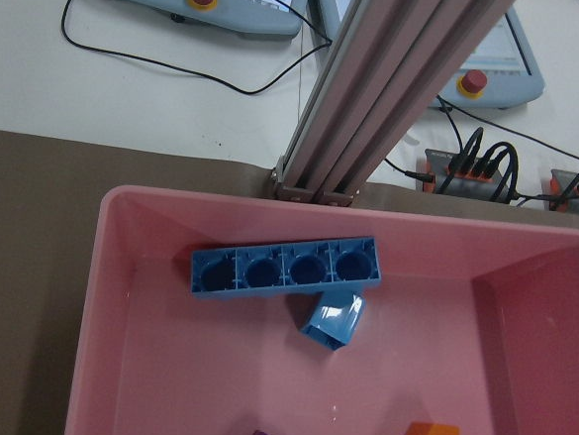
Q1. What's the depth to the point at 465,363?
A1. 371 millimeters

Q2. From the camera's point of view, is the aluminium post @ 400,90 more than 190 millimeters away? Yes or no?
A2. yes

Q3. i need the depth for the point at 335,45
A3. 259 millimeters

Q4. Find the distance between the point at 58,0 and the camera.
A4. 553 millimeters

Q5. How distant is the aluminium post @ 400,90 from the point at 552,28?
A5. 650 millimeters

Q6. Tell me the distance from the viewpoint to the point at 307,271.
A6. 326 millimeters

